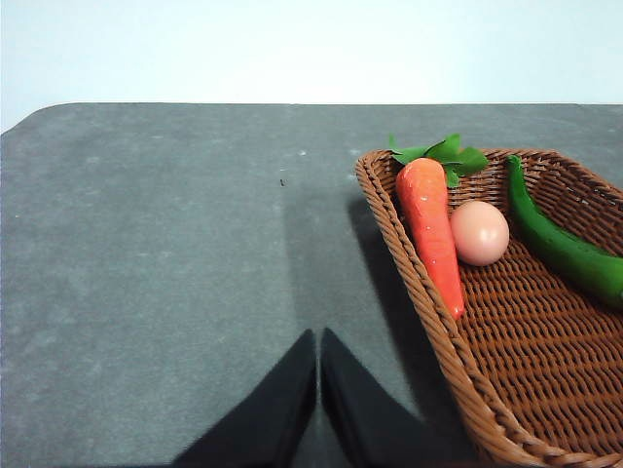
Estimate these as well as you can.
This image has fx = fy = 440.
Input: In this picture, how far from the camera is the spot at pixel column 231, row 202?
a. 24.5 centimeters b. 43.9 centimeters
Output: b
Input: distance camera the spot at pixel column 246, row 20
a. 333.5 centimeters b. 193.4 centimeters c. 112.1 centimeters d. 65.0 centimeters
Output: d
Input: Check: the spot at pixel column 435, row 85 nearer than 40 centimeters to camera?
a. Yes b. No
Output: b
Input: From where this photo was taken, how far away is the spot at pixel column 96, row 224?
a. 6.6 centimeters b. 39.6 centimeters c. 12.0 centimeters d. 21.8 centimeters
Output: b
